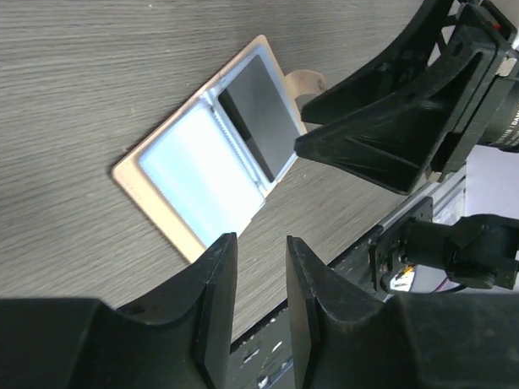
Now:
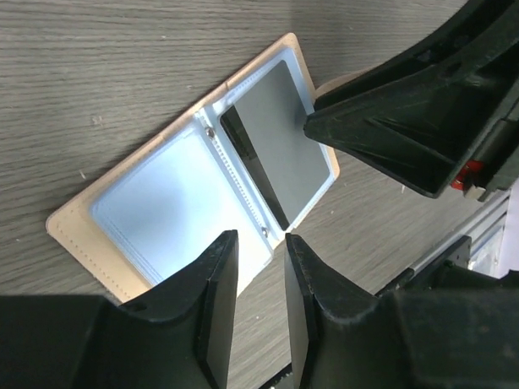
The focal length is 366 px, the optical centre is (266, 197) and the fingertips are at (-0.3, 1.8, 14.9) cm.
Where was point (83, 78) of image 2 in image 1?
[119, 83]
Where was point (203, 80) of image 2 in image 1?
[197, 79]
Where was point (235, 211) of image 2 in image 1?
[235, 168]
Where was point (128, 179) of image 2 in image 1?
[158, 144]
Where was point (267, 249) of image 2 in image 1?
[260, 195]
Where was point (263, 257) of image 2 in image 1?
[258, 202]
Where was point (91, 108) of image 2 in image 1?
[126, 103]
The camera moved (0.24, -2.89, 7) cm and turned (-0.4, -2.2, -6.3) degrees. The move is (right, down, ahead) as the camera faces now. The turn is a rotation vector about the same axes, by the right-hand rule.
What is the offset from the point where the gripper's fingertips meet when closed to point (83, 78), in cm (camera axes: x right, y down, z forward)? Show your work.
Same point in image 1: (119, 83)
Lens distortion: small
Corrected for the turn = (119, 83) rotated by (0.4, 2.2, 6.3) degrees = (148, 67)
Shift in x = 148 - 83 = 65 px
Pixels from centre = 148 - 266 = -118 px
Depth = (focal length * move right - pixels from centre * move ahead) / shift = (366 * 0.24 - (-118) * 7) / 65 = (87.84 - (-826)) / 65 = 913.84 / 65 = 14.1 cm
Right of the camera = (x - centre x) * depth / focal length = (83 - 266) * 14.1 / 366 = -7.0 cm
Down from the camera = (y - centre y) * depth / focal length = (78 - 197) * 14.1 / 366 = -4.6 cm
Offset = (right, down, depth) - fingertips = (-7.0, -4.6, 14.1) - (-0.3, 1.8, 14.9) = (-6.7, -6.4, -0.8) cm
Between the fingers? no
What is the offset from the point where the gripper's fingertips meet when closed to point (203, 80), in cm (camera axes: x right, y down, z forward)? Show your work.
Same point in image 1: (197, 79)
Lens distortion: small
Corrected for the turn = (197, 79) rotated by (0.4, 2.2, 6.3) degrees = (225, 71)
Shift in x = 225 - 203 = 22 px
Pixels from centre = 225 - 266 = -41 px
Depth = (focal length * move right - pixels from centre * move ahead) / shift = (366 * 0.24 - (-41) * 7) / 22 = (87.84 - (-287)) / 22 = 374.84 / 22 = 17.0 cm
Right of the camera = (x - centre x) * depth / focal length = (203 - 266) * 17.0 / 366 = -2.9 cm
Down from the camera = (y - centre y) * depth / focal length = (80 - 197) * 17.0 / 366 = -5.4 cm
Offset = (right, down, depth) - fingertips = (-2.9, -5.4, 17.0) - (-0.3, 1.8, 14.9) = (-2.6, -7.2, 2.1) cm
Between the fingers? no
